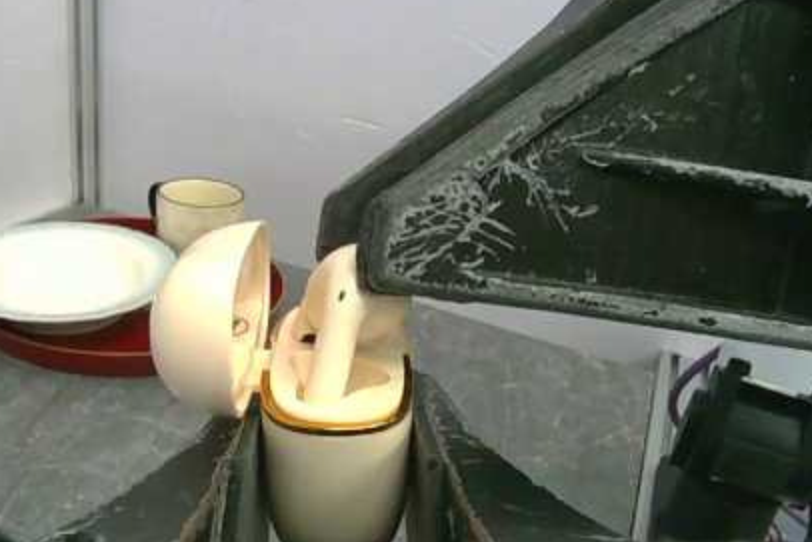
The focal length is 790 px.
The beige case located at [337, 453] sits forty-two millimetres from the gripper's fingertips.
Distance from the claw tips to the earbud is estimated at thirty-nine millimetres.
